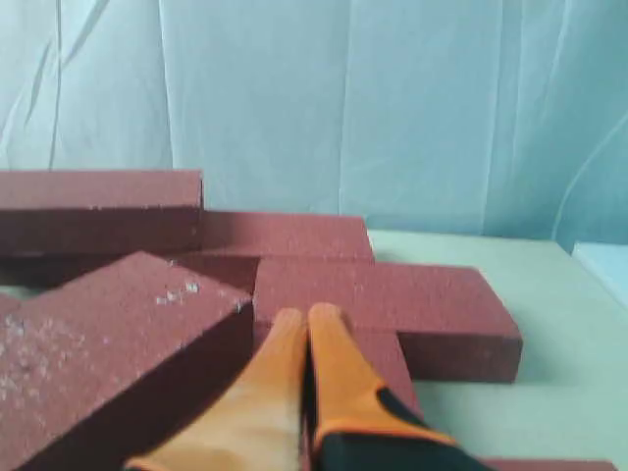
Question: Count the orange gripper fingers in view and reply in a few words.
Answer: Two fingers

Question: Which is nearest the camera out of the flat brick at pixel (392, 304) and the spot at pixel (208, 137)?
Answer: The flat brick at pixel (392, 304) is in front.

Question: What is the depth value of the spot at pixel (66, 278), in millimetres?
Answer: Around 504mm.

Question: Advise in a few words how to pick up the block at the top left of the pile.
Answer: Grip firmly, lift straight up

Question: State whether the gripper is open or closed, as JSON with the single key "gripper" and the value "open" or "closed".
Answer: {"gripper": "closed"}

